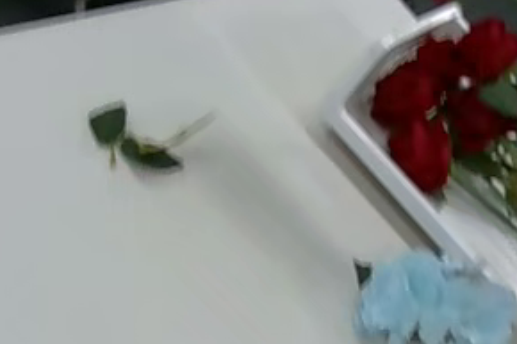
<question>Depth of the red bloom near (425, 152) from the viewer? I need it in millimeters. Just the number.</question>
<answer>776</answer>
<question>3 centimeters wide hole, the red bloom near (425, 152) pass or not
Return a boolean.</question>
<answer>False</answer>
